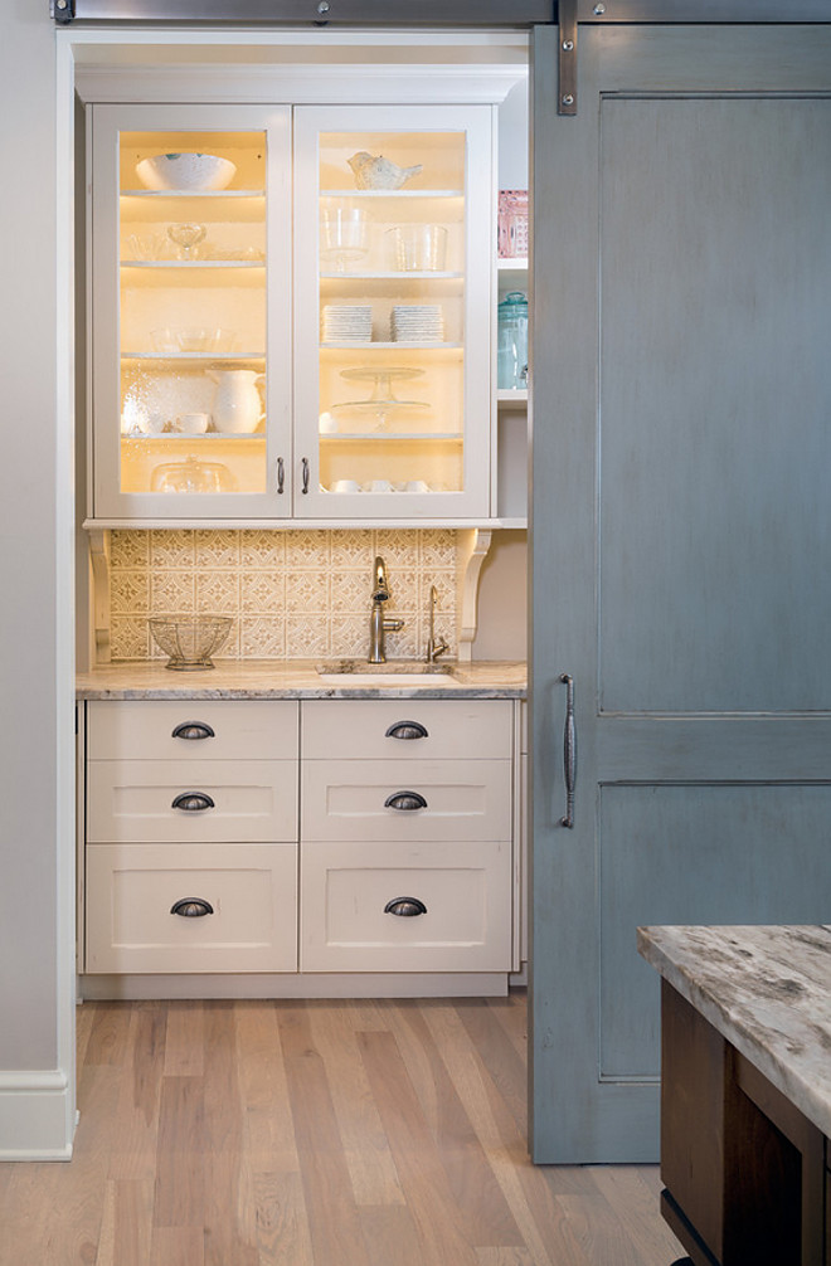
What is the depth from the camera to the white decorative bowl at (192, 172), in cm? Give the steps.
Edges: (136, 172), (235, 172)
Physical span across the view ≈ 28.4 cm
Span in the image = 235 - 136 = 99 px
Focal length ≈ 1180 px
Distance from the camera = focal length × physical span / span in the image = 1180 × 28.4 / 99 = 338.5 cm
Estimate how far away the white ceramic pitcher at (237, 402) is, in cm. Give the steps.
Edges: (236, 369), (236, 435)
Physical span across the view ≈ 19.2 cm
Span in the image = 435 - 369 = 66 px
Distance from the camera = focal length × physical span / span in the image = 1180 × 19.2 / 66 = 343.3 cm
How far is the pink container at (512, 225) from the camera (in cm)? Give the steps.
Edges: (512, 190), (512, 259)
Physical span across the view ≈ 20.9 cm
Span in the image = 259 - 190 = 69 px
Distance from the camera = focal length × physical span / span in the image = 1180 × 20.9 / 69 = 357.4 cm
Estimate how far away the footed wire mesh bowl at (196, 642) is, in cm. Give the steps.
Edges: (148, 626), (232, 626)
Physical span across the view ≈ 25.5 cm
Span in the image = 232 - 148 = 84 px
Distance from the camera = focal length × physical span / span in the image = 1180 × 25.5 / 84 = 358.2 cm
